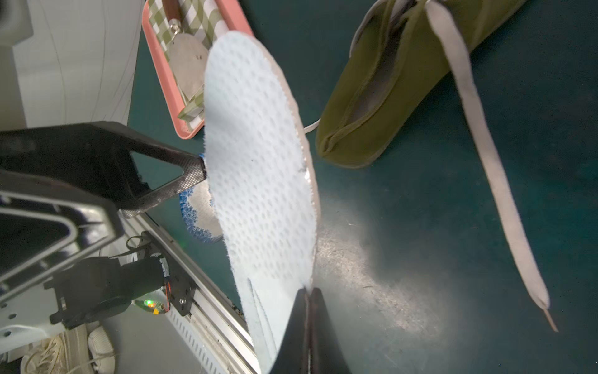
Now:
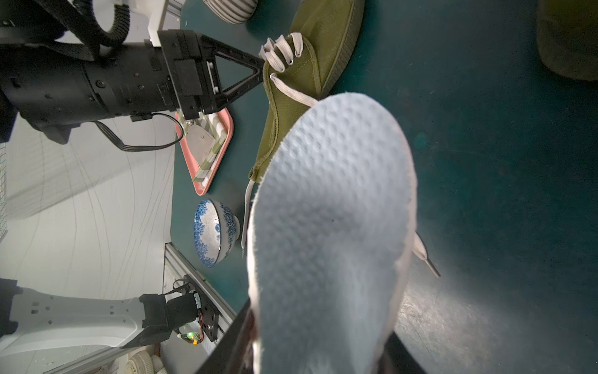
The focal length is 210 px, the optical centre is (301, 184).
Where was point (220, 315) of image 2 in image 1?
[197, 289]
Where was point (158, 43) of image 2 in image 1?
out of view
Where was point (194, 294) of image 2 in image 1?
[160, 260]
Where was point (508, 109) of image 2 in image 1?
out of view
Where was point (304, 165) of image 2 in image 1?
moved
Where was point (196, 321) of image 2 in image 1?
[161, 289]
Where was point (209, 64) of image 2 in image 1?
out of view
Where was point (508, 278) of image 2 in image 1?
out of view
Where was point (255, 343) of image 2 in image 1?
moved
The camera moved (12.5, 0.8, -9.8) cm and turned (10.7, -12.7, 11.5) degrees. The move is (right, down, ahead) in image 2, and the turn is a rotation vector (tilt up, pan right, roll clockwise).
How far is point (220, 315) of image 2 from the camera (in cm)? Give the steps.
In image 1: (197, 289)
Lens distortion: small, but non-square pixels can throw off triangulation
Depth by eye ≈ 46.3 cm
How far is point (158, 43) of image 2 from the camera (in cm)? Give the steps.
In image 1: out of view, so can't triangulate
Depth by eye ≈ 17.9 cm
